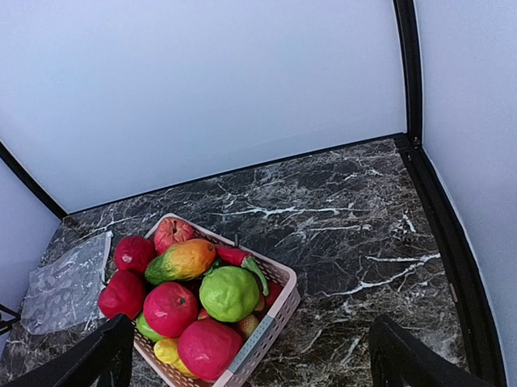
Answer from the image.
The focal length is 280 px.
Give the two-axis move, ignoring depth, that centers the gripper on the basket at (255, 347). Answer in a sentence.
Pointing the fingers straight at the basket calls for a shift of 0.5 cm right and 19.2 cm down.
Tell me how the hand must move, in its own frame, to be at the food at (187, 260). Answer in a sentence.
It's 8.4 cm left, 14.2 cm down and 21.7 cm forward in the gripper's frame.
